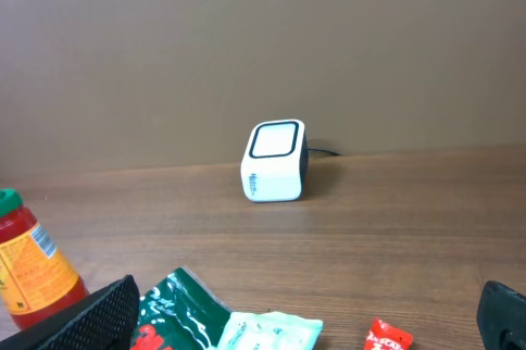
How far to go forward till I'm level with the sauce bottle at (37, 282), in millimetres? Looks like 170 millimetres.
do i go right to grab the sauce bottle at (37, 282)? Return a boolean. False
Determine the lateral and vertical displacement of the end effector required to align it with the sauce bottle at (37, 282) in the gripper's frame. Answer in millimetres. You'd move 245 millimetres to the left and 152 millimetres down.
